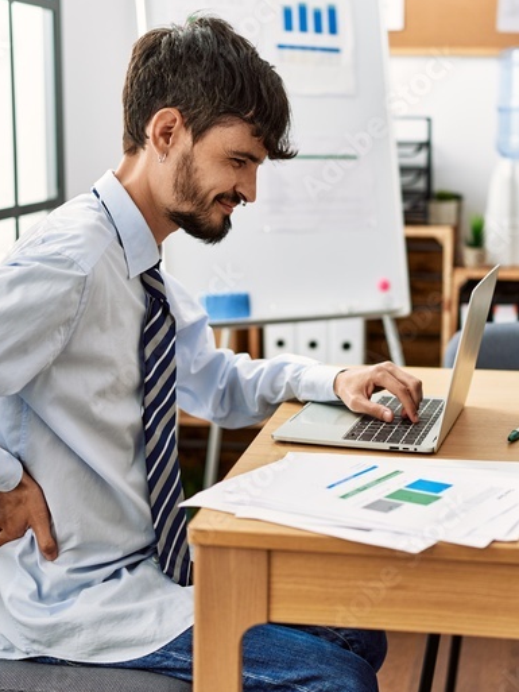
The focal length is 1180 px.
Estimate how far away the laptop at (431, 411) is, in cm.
171.0
